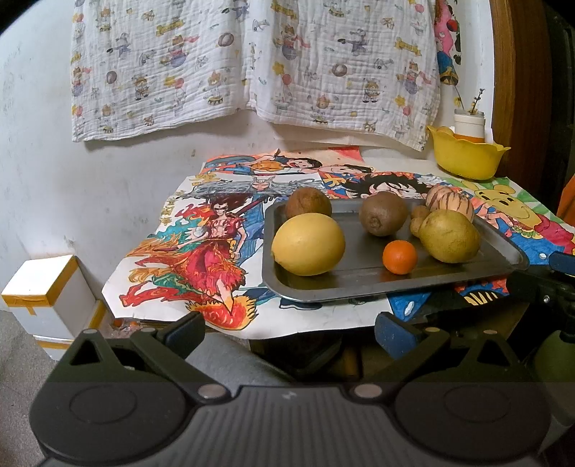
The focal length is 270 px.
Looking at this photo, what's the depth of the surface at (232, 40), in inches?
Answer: 17in
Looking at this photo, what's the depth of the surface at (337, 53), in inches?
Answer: 19in
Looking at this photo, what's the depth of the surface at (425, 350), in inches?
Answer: 3in
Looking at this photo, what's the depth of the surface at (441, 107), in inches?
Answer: 22in
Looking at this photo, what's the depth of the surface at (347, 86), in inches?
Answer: 21in
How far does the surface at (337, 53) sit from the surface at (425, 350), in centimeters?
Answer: 63cm
